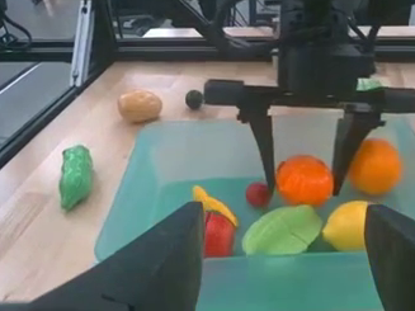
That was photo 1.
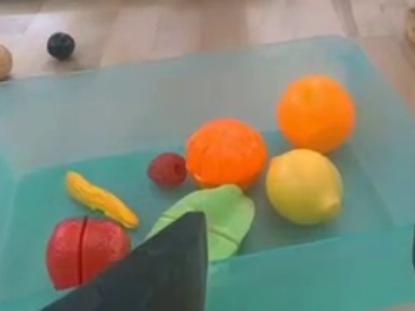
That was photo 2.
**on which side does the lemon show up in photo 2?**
right

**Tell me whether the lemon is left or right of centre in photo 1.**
right

